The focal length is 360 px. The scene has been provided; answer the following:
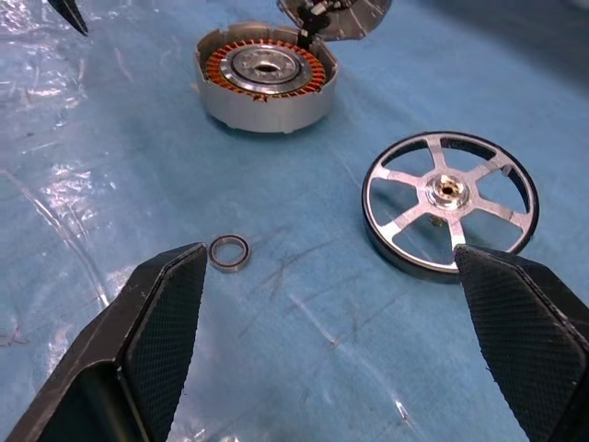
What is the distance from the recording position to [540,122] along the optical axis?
28.7cm

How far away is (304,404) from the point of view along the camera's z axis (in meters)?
0.14

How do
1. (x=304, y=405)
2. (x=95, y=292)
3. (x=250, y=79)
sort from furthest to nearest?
(x=250, y=79) > (x=95, y=292) > (x=304, y=405)

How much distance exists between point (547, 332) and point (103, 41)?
351mm

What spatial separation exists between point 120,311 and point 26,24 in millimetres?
355

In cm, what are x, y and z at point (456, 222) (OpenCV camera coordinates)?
(8.2, -0.1, 17.8)

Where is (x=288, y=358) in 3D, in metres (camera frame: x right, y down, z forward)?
(-0.001, 0.057, 0.153)

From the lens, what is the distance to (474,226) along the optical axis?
0.686 ft

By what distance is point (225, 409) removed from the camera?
5.45 inches

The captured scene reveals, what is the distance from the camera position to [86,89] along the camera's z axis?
0.25 metres

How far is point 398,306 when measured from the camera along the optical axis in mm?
173

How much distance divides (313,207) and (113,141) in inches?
5.13

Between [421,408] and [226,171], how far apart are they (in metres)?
0.15

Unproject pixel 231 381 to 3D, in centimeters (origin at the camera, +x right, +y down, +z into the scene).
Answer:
(-2.4, 6.3, 14.5)

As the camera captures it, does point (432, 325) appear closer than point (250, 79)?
Yes

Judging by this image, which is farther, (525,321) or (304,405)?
(304,405)

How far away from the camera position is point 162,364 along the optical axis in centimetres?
6.8

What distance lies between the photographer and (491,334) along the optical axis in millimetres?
84

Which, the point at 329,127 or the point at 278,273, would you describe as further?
the point at 329,127

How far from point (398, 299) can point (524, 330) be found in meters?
0.10

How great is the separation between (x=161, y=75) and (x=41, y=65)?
88 millimetres

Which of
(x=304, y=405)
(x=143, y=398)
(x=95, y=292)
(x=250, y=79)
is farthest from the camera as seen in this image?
(x=250, y=79)

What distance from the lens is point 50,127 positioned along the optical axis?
22.6cm
